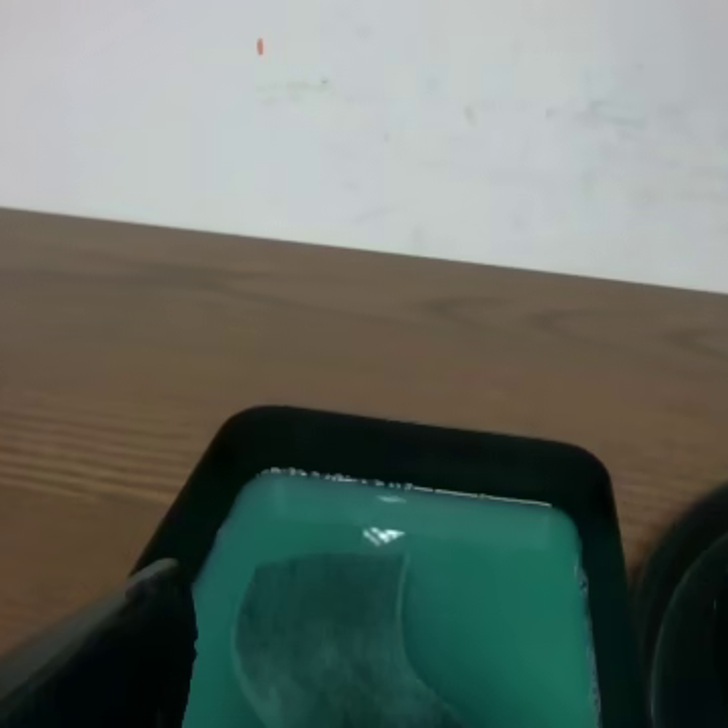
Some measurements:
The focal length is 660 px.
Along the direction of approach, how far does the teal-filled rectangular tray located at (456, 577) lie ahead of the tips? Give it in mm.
Still 152mm.
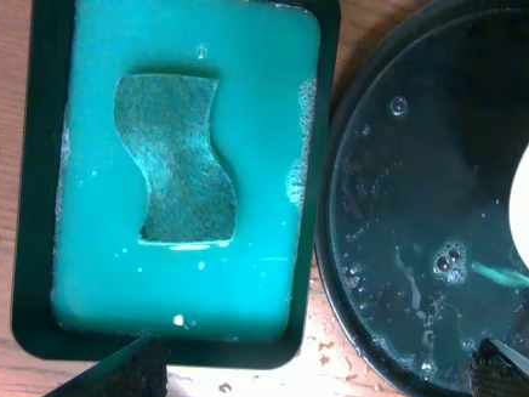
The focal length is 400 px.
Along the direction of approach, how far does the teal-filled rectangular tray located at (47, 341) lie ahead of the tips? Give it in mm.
Still 131mm.
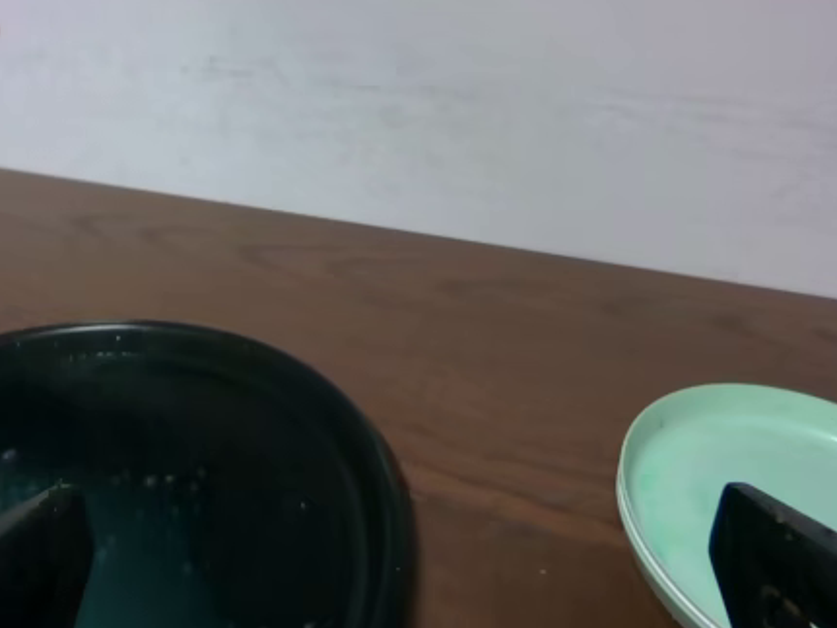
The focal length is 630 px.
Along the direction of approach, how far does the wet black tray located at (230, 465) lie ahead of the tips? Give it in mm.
Still 203mm.
